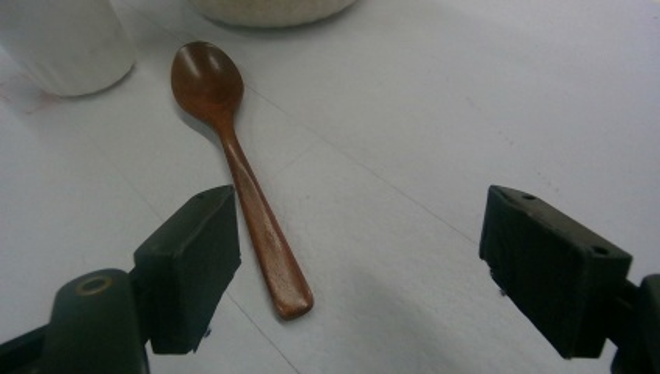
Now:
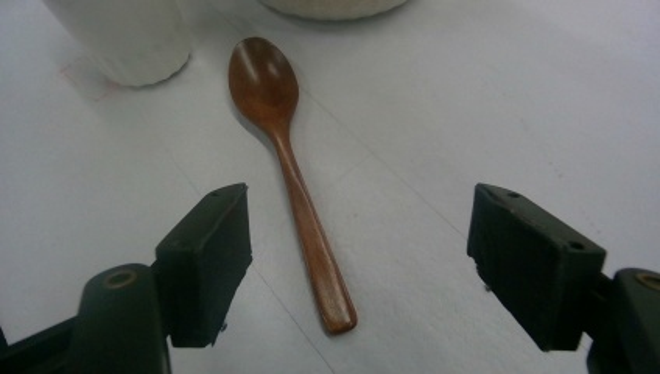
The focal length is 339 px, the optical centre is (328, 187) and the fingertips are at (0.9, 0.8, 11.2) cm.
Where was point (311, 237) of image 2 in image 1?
[260, 222]
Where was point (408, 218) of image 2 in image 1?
[364, 195]
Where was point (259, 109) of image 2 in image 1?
[203, 107]
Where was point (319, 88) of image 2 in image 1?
[266, 85]
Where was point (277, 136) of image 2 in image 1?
[223, 130]
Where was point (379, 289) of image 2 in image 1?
[337, 267]
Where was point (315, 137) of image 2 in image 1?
[262, 129]
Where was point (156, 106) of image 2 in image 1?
[95, 114]
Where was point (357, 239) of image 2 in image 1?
[310, 220]
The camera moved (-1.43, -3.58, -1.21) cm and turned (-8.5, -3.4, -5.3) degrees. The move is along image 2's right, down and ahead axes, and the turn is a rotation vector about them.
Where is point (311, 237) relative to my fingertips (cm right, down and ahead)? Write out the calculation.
In image 1: (260, 222)
Lens distortion: small
With the camera's turn undone = (260, 222) rotated by (8.5, 3.4, 5.3) degrees = (280, 166)
Disparity in y = 166 - 237 = -71 px
Pixels from centre = 166 - 187 = -21 px
Depth = (focal length × move down - pixels from centre × move ahead) / disparity = (339 × (-3.58) - (-21) × (-1.21)) / (-71) = (-1213.62 - 25.41) / (-71) = -1239.03 / (-71) = 17.5 cm
Right of the camera = (x - centre x) × depth / focal length = (311 - 328) × 17.5 / 339 = -0.9 cm
Down from the camera = (y - centre y) × depth / focal length = (237 - 187) × 17.5 / 339 = 2.6 cm
From the fingertips = (right, down, depth) - fingertips = (-0.9, 2.6, 17.5) - (0.9, 0.8, 11.2) = (-1.8, 1.8, 6.3) cm
If I closed now, would that point be between the fingertips? no
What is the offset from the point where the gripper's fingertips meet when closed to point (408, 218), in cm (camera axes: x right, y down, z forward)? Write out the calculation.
In image 1: (364, 195)
Lens distortion: small
With the camera's turn undone = (364, 195) rotated by (8.5, 3.4, 5.3) degrees = (386, 149)
Disparity in y = 149 - 218 = -69 px
Pixels from centre = 149 - 187 = -38 px
Depth = (focal length × move down - pixels from centre × move ahead) / disparity = (339 × (-3.58) - (-38) × (-1.21)) / (-69) = (-1213.62 - 45.98) / (-69) = -1259.6 / (-69) = 18.3 cm
Right of the camera = (x - centre x) × depth / focal length = (408 - 328) × 18.3 / 339 = 4.3 cm
Down from the camera = (y - centre y) × depth / focal length = (218 - 187) × 18.3 / 339 = 1.7 cm
From the fingertips = (right, down, depth) - fingertips = (4.3, 1.7, 18.3) - (0.9, 0.8, 11.2) = (3.4, 0.9, 7.1) cm
If I closed now, would that point be between the fingertips? no
